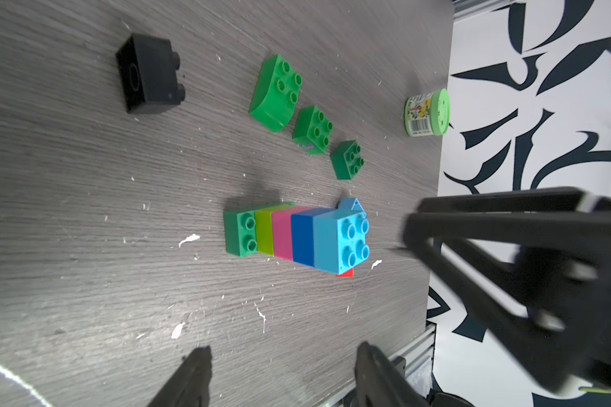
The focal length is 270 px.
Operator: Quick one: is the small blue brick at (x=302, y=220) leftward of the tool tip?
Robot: No
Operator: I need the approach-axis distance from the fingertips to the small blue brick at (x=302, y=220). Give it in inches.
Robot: Around 3.5 in to go.
